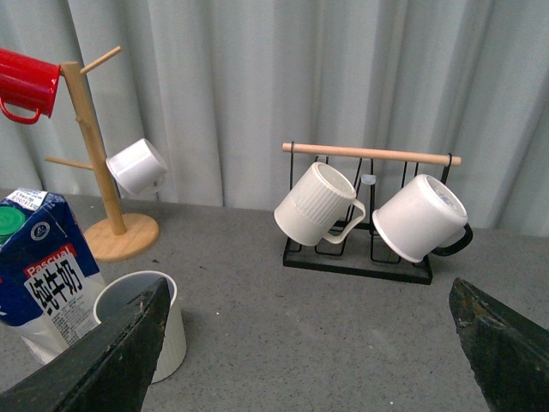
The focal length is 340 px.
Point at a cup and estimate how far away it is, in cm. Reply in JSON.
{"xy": [322, 195], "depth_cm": 44.8}
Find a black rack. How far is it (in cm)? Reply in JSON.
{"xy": [347, 257], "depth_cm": 55.0}
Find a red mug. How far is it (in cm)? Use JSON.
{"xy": [29, 81], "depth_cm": 41.3}
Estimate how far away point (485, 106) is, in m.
0.561
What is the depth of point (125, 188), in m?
0.521
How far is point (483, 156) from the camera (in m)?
0.593
